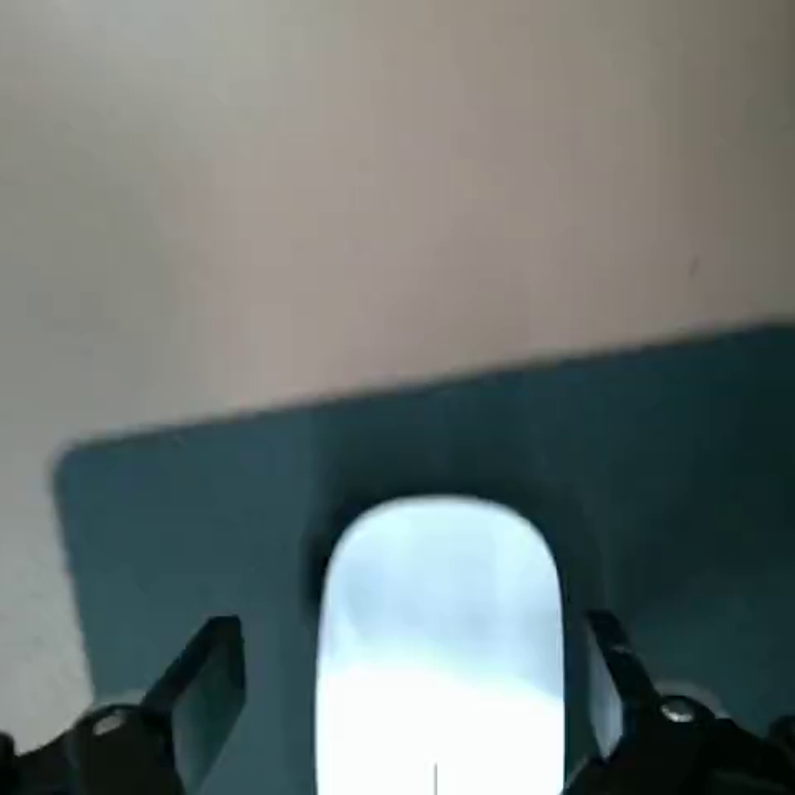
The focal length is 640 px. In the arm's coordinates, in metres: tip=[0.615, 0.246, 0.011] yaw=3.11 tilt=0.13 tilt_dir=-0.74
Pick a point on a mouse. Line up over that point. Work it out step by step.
Mouse: at (438, 630)
Going straight down, the gripper lands at: (417, 624)
Offset right in the image ~ 0.007 m
Offset up in the image ~ 0.004 m
Image right, in the arm's axes = (cos(yaw), sin(yaw)) = (cos(3.11), sin(3.11)) = (-1.000, 0.032)
Image up, in the arm's axes = (-sin(yaw), cos(yaw)) = (-0.032, -1.000)
Move = offset right * image right + offset up * image up = 0.007 * (-1.000, 0.032) + 0.004 * (-0.032, -1.000) = (-0.007, -0.004) m
Target = tip + move = (0.615, 0.246) + (-0.007, -0.004) = (0.608, 0.242) m
Distance to move = sqrt((-0.007)**2 + (-0.004)**2) = 0.008 m
Lined up to begin with (within 0.02 m)? 0.008 < 0.02, so yes
